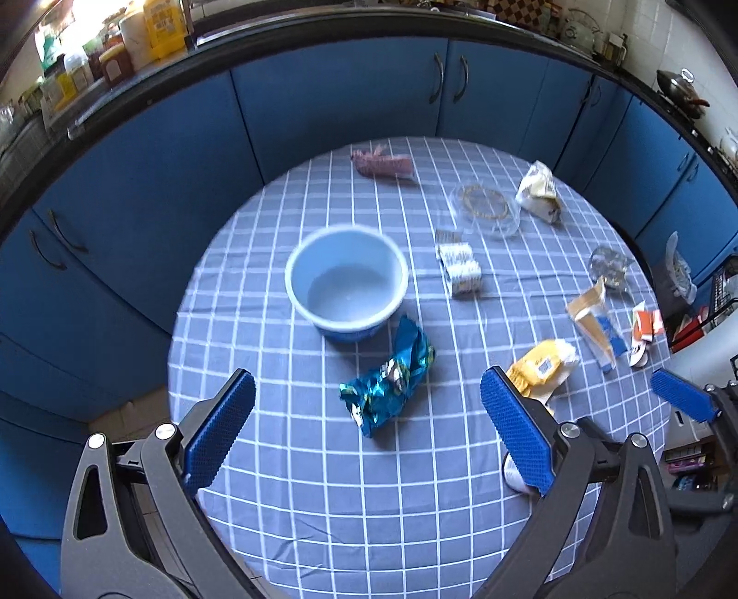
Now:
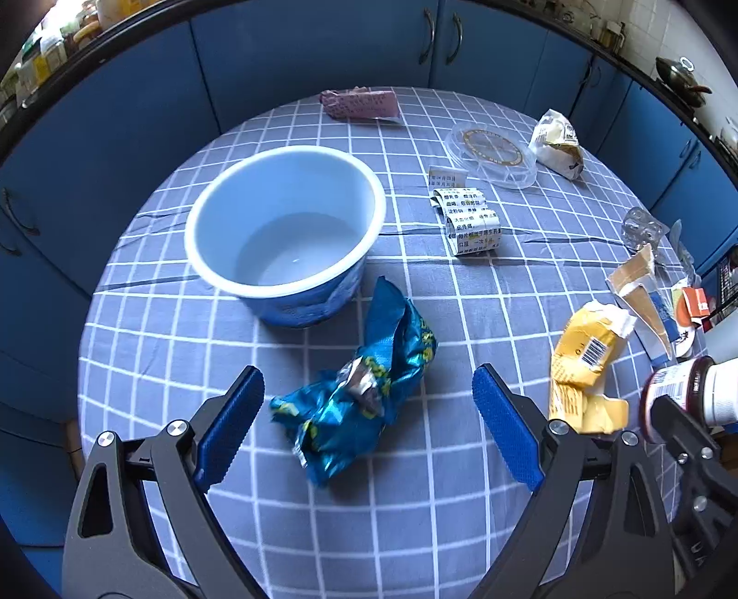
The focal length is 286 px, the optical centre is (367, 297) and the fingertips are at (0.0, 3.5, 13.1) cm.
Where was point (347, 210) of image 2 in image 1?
[381, 269]
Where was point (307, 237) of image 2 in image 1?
[355, 284]
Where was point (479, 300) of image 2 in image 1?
[465, 326]
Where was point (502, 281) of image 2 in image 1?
[482, 311]
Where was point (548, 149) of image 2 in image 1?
[531, 199]
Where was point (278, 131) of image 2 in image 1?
[318, 186]
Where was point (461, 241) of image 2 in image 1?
[454, 286]
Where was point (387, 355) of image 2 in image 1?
[408, 359]
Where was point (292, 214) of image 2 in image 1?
[344, 267]
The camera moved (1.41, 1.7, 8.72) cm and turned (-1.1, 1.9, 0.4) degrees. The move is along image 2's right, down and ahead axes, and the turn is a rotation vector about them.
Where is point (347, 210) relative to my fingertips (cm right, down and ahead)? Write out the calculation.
Match in image 1: (381, 269)
Lens distortion: too large to triangulate
Estimated depth ~ 14.4 cm
Right of the camera ~ -1.1 cm
Down from the camera ~ -4.5 cm
Offset = (right, down, depth) - fingertips = (-1.1, -4.5, 14.4) - (0.0, 3.5, 13.1) = (-1.1, -8.0, 1.3) cm
Would the fingertips close on that exact spot? no
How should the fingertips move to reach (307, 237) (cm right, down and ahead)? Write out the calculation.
Match in image 1: (355, 284)
Lens distortion: small
With the camera's turn undone = (355, 284) rotated by (1.1, -1.9, -0.4) degrees = (345, 279)
Shift in y = 279 - 237 = 42 px
Pixels from centre = 279 - 297 = -18 px
Depth = (focal length * move down - pixels from centre * move ahead) / shift = (286 * 1.7 - (-18) * 8.72) / 42 = (486.2 - (-156.96)) / 42 = 643.16 / 42 = 15.3 cm
Right of the camera = (x - centre x) * depth / focal length = (307 - 367) * 15.3 / 286 = -3.2 cm
Down from the camera = (y - centre y) * depth / focal length = (237 - 297) * 15.3 / 286 = -3.2 cm
Offset = (right, down, depth) - fingertips = (-3.2, -3.2, 15.3) - (0.0, 3.5, 13.1) = (-3.2, -6.7, 2.2) cm
Would the fingertips close on that exact spot? no
